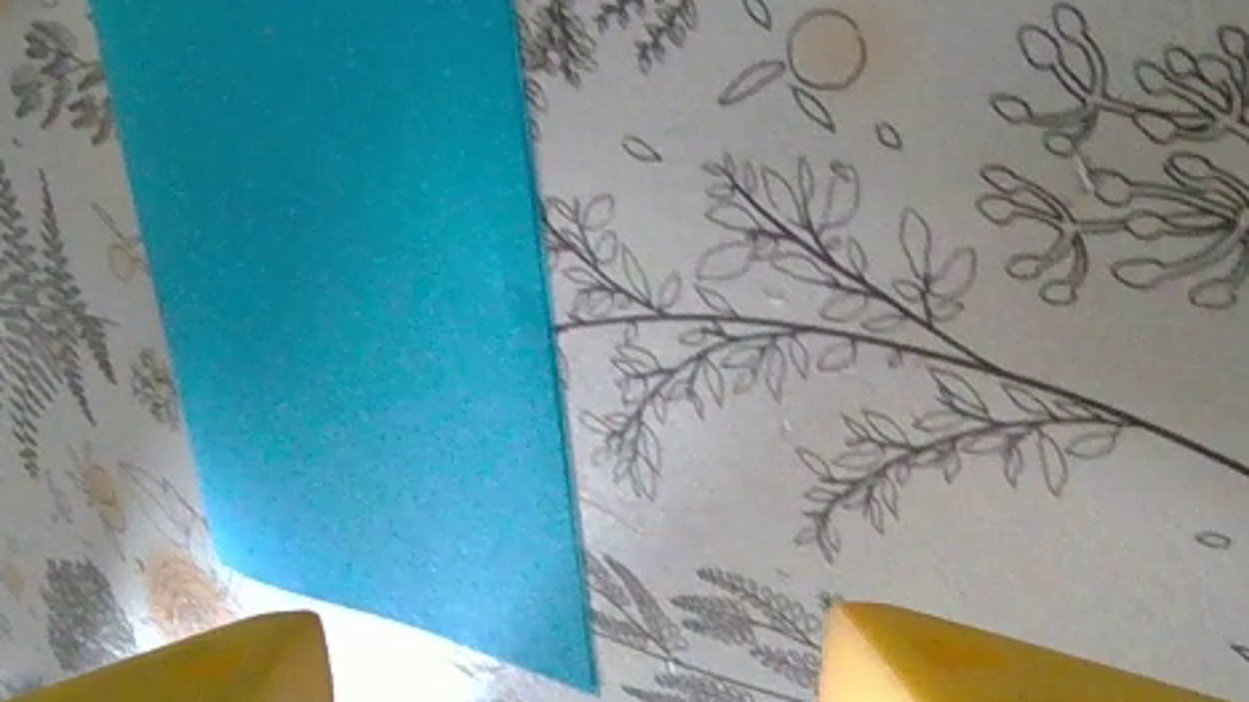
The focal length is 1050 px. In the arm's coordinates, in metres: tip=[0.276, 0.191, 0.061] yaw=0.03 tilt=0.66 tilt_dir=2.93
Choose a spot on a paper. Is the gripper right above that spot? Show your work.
Paper: pixel (305, 76)
Spot straight below the gripper: (812, 449)
Offset right in the image ~ -0.087 m
Offset up in the image ~ 0.042 m
Image right, in the arm's axes = (cos(yaw), sin(yaw)) = (cos(0.03), sin(0.03)) = (1.000, 0.030)
Image up, in the arm's axes = (-sin(yaw), cos(yaw)) = (-0.030, 1.000)
Move = offset right * image right + offset up * image up = -0.087 * (1.000, 0.030) + 0.042 * (-0.030, 1.000) = (-0.088, 0.039) m
New position = tip + move = (0.276, 0.191) + (-0.088, 0.039) = (0.188, 0.230) m
Distance to move = sqrt((-0.088)**2 + 0.039**2) = 0.096 m
Lined up (within 0.02 m)? 0.096 >= 0.02, so no
